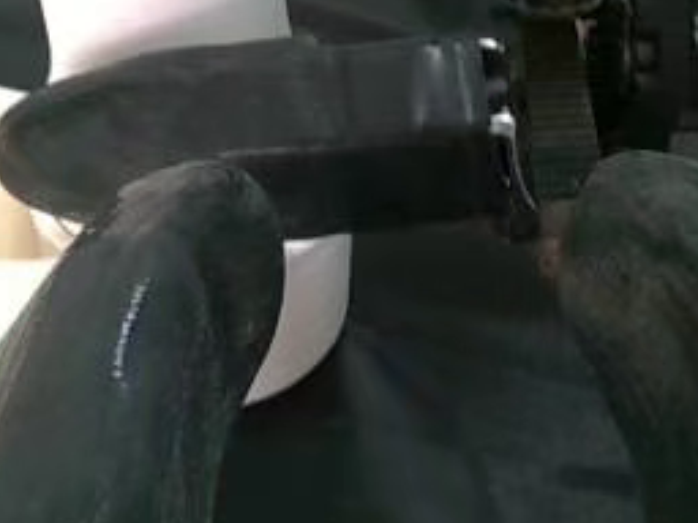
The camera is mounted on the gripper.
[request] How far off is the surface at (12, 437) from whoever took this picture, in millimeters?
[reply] ~62 mm
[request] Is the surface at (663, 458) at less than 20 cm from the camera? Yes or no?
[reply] yes
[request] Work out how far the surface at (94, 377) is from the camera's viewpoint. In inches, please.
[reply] ~2.5 in
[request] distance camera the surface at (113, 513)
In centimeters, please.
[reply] ~5.9 cm
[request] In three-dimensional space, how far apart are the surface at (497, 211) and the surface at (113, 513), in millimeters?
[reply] ~80 mm
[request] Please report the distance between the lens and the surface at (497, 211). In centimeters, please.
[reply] ~13.0 cm
